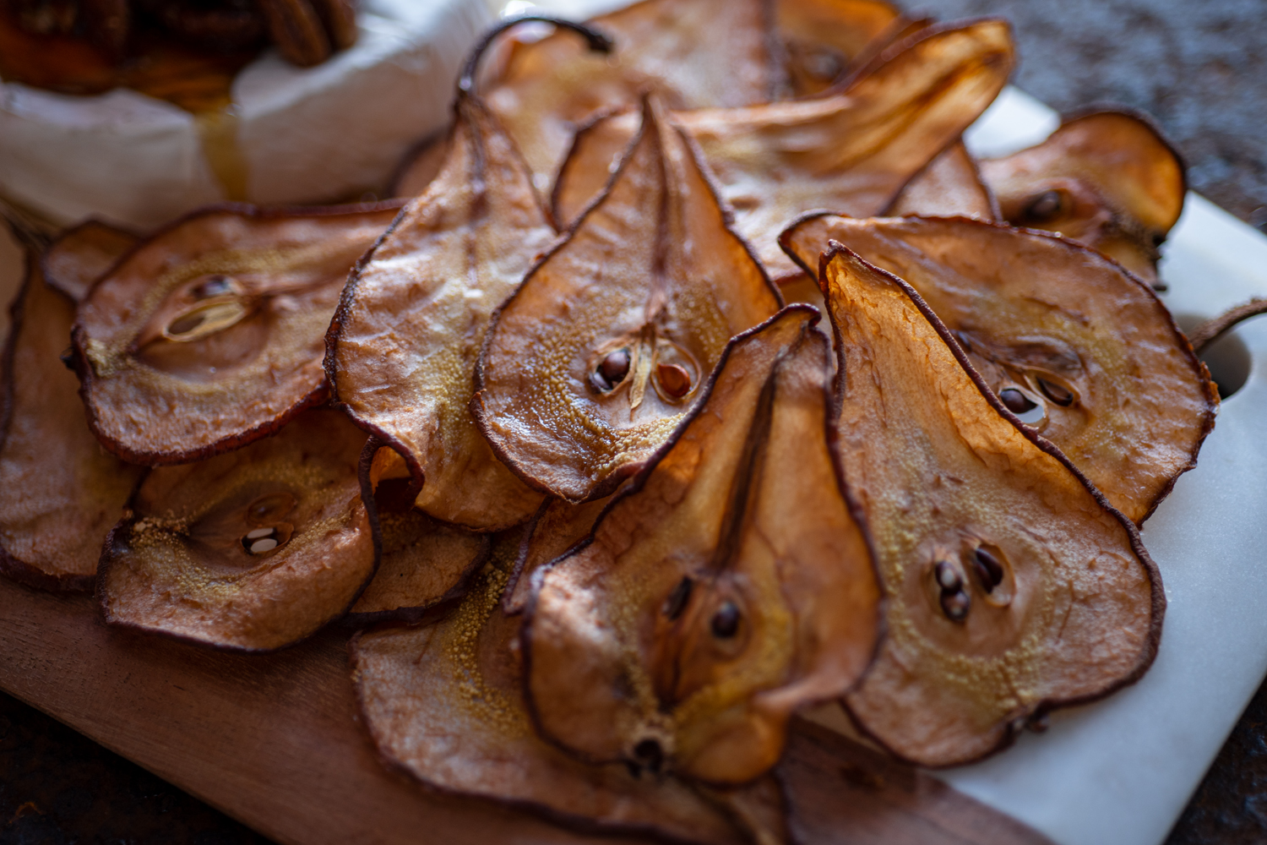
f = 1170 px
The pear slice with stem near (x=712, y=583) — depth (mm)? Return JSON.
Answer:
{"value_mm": 170}
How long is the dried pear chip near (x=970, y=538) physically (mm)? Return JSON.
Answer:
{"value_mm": 80}
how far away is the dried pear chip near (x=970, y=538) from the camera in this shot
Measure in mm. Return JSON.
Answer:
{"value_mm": 181}
